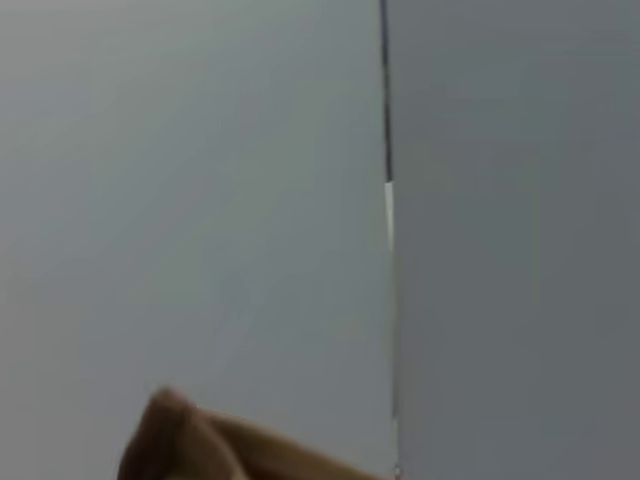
Point x=511, y=197 is at a depth of 33.1 in.
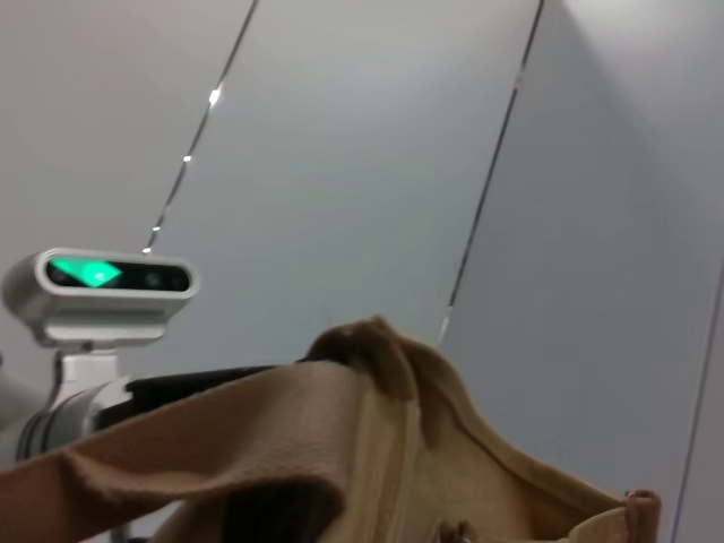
Point x=589, y=182 is at a depth of 32.8 in.
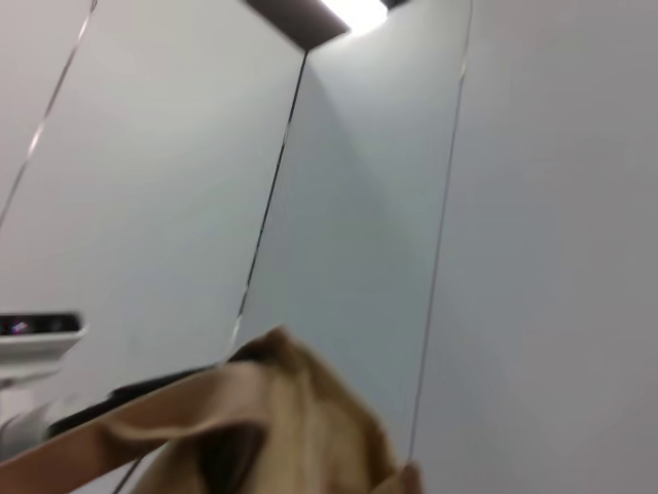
Point x=506, y=442 is at a depth of 25.5 in.
